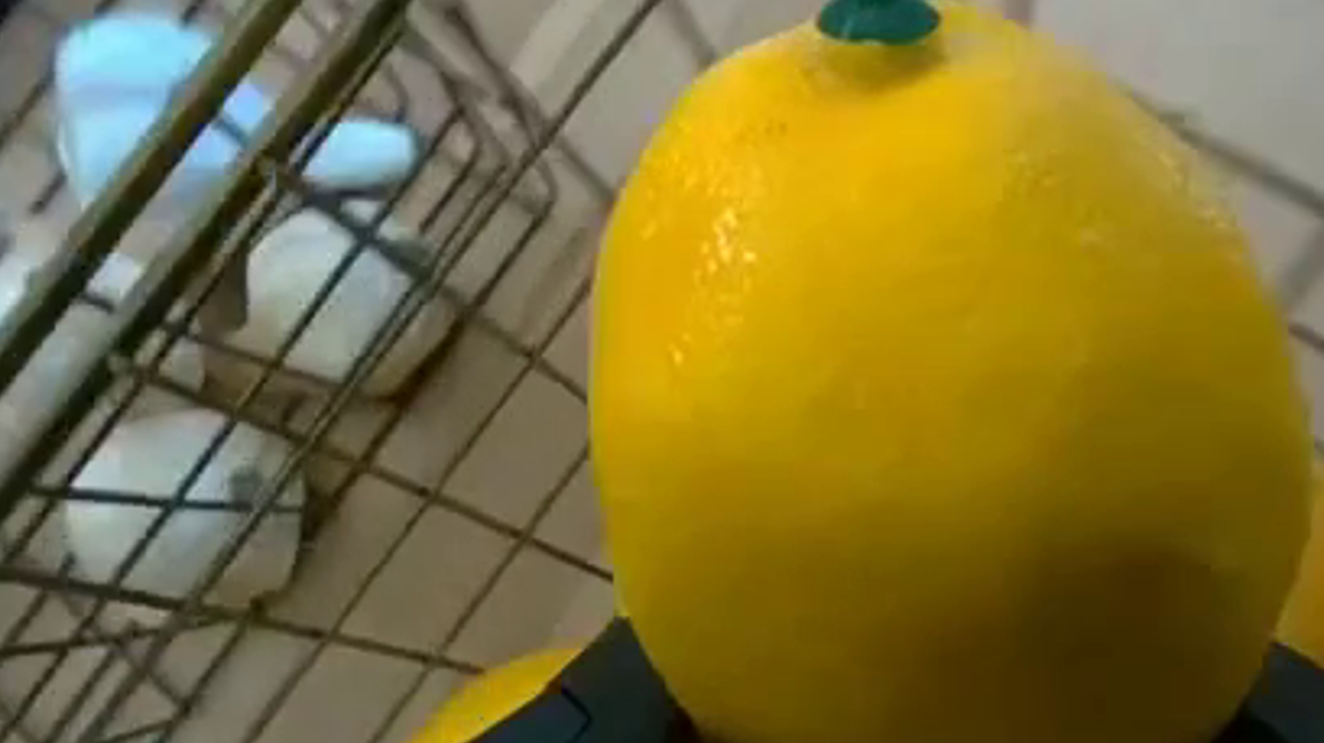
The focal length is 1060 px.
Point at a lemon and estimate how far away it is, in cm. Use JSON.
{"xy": [949, 423], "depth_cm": 6.3}
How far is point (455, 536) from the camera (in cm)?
25.0
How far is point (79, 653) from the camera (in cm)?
25.5
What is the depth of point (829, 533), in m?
0.066
